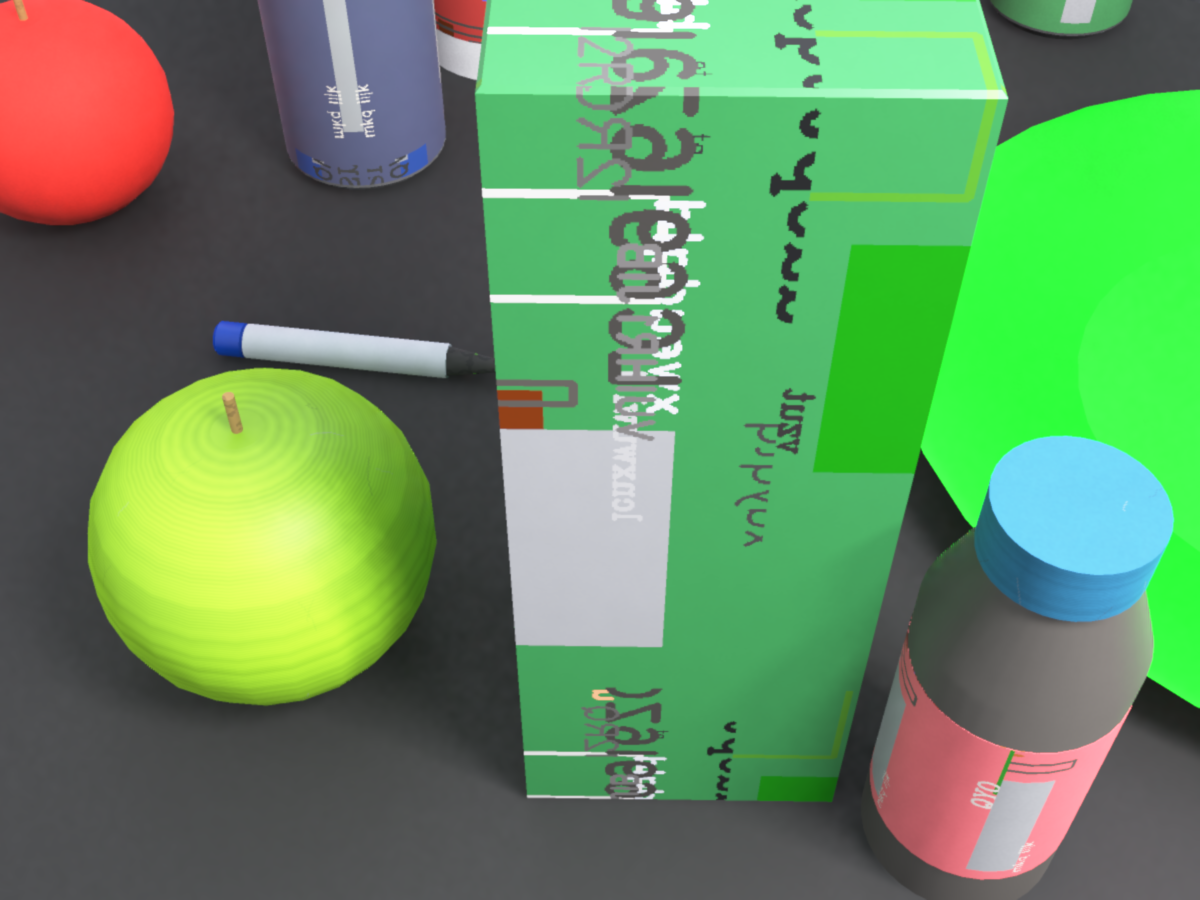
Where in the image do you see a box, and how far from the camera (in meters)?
(717, 363), 0.223 meters

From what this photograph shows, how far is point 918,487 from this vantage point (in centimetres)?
38.9

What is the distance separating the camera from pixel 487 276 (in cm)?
44.5

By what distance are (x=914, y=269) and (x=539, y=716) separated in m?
0.14

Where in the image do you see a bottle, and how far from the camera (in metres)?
(1017,672), 0.250 metres

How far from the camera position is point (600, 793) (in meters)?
0.33

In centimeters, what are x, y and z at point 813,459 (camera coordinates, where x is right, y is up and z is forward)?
(3.5, -0.2, 23.9)

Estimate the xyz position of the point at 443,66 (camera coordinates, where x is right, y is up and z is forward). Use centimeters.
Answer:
(-5.6, 13.8, 51.9)

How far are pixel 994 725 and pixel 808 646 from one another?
0.127ft

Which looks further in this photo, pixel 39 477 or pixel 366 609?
pixel 39 477

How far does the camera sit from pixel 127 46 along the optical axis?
43.2 centimetres

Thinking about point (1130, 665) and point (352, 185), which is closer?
point (1130, 665)

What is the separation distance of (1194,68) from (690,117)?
39.9 centimetres

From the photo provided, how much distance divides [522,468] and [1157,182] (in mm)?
301

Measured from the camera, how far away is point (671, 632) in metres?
0.28

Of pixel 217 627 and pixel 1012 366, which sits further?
pixel 1012 366

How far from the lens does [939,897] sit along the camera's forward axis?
0.31m

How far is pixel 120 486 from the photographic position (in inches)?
12.03

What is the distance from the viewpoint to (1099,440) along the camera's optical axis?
0.40 metres
